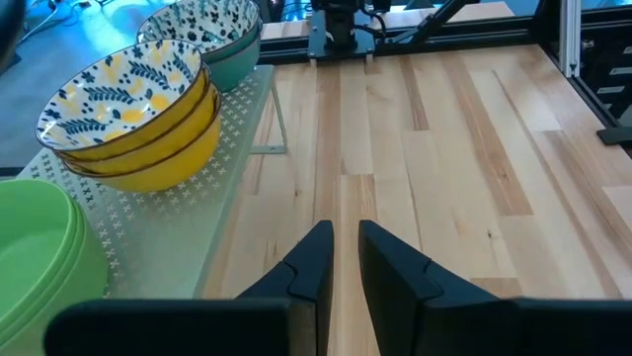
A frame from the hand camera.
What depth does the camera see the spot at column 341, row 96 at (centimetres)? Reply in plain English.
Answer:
In this image, the depth of the spot at column 341, row 96 is roughly 54.5 cm.
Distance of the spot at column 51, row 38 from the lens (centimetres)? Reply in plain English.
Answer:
From the viewpoint of this photo, the spot at column 51, row 38 is 298.0 cm away.
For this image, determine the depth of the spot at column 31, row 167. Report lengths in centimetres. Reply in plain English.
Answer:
Along the camera's viewing axis, the spot at column 31, row 167 is 30.1 cm out.
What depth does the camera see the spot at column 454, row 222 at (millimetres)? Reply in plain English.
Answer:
The spot at column 454, row 222 sits 367 mm from the camera.
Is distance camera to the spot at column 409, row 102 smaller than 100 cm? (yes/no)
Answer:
yes
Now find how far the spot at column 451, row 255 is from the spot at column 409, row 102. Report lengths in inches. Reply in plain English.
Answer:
The segment joining the spot at column 409, row 102 and the spot at column 451, row 255 has a length of 10.6 in.
